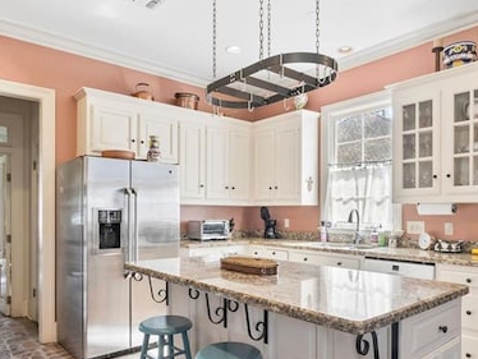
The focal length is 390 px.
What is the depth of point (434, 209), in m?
3.55
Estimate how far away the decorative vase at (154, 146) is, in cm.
390.9
